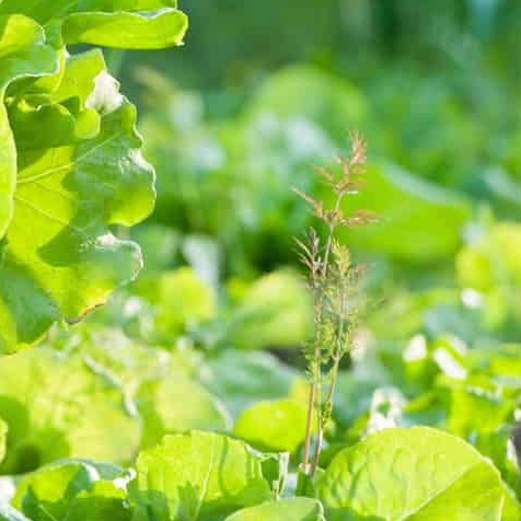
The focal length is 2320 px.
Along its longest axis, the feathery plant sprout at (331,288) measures 16.8 cm.
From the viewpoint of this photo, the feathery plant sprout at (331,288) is 111.1 cm away.
